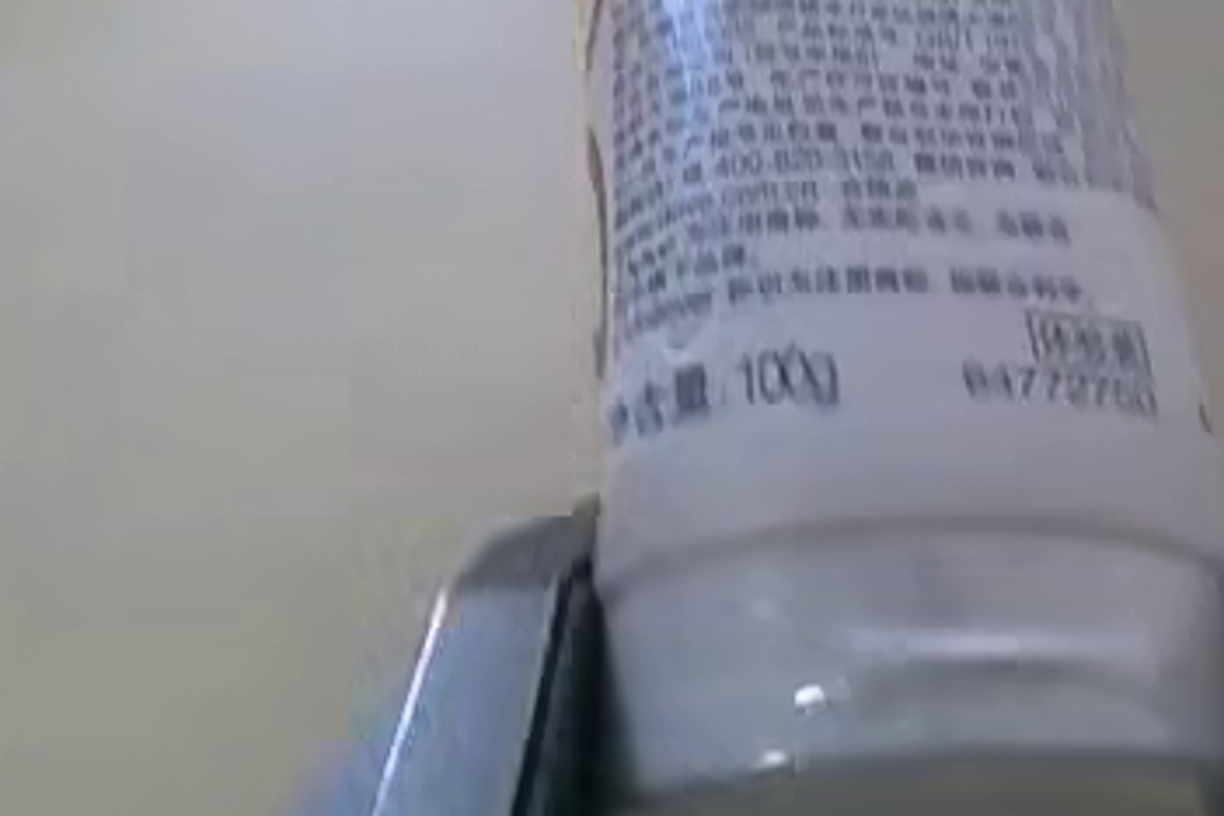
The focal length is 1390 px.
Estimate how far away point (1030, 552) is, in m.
0.073
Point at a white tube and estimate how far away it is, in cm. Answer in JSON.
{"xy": [922, 573], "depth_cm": 7.2}
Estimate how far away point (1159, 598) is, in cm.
7.5
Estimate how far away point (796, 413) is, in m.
0.077
